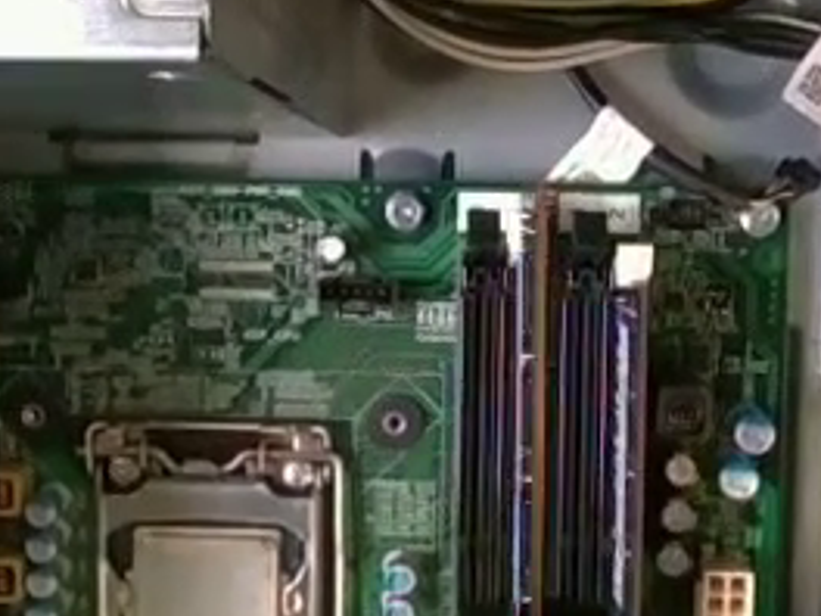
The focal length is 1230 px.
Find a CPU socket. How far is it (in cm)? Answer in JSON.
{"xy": [222, 511], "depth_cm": 25.2}
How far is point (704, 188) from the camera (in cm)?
24.7
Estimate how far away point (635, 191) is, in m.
0.254
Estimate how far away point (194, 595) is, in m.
0.252
